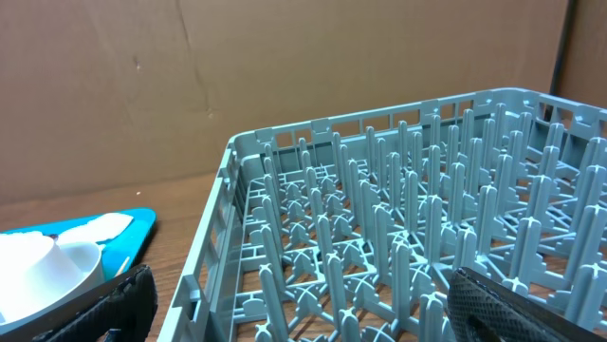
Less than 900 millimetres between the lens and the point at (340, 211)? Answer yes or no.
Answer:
Yes.
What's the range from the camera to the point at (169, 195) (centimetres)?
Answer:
Approx. 57.8 centimetres.
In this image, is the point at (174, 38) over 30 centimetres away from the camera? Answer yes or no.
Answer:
Yes.
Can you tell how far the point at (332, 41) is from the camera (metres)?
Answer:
Approx. 0.553 metres.
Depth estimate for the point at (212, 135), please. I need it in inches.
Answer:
Approx. 24.0 inches.
